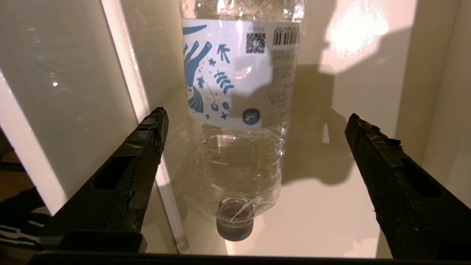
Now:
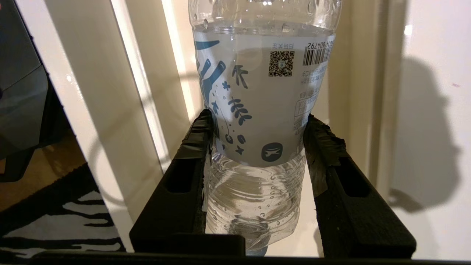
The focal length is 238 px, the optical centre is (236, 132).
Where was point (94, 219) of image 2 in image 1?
hidden
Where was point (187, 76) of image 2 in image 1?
hidden
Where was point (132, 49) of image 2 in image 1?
[125, 55]
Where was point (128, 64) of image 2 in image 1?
[120, 76]
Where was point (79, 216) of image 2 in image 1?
hidden
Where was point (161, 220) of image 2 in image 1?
on the gripper
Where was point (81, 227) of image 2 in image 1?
hidden
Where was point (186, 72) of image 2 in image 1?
hidden
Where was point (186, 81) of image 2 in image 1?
hidden
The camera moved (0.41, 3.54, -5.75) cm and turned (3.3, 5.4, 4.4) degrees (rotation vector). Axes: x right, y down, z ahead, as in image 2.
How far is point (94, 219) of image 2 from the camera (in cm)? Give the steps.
Same point in image 1: hidden, so can't triangulate
Depth by eye ≈ 82.4 cm
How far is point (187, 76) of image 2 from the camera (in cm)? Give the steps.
Same point in image 1: hidden, so can't triangulate
Depth by eye ≈ 24.3 cm
